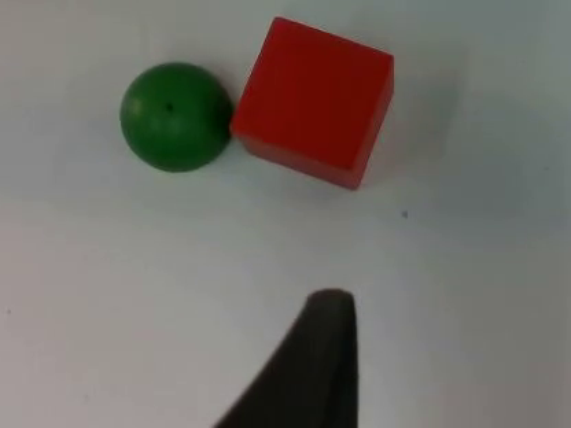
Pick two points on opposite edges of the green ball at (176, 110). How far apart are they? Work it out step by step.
True size ≈ 4.3 cm
Edges: (176, 63), (176, 170)
Size in pixels = 170 - 63 = 107 px
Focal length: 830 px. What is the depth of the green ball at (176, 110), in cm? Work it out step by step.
Distance = focal length * true size / size in pixels = 830 * 4.3 / 107 = 33.4 cm
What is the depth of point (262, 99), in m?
0.317
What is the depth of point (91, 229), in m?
0.352
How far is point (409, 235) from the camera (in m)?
0.354
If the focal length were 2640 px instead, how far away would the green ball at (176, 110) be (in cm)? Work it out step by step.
Distance = focal length * true size / size in pixels = 2640 * 4.3 / 107 = 106.1 cm
